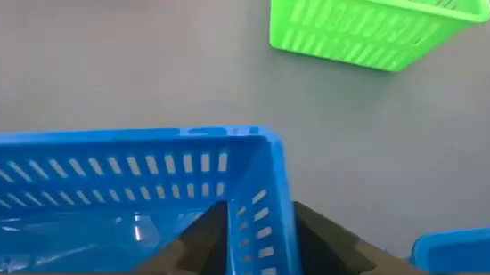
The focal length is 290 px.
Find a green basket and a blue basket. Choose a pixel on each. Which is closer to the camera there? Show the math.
Green basket: at (375, 34), depth ≈ 16.1 cm
Blue basket: at (70, 201), depth ≈ 12.8 cm
Compare the depths: 12.8 < 16.1
Answer: blue basket
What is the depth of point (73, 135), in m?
0.09
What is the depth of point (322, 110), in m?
0.18
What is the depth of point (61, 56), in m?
0.18
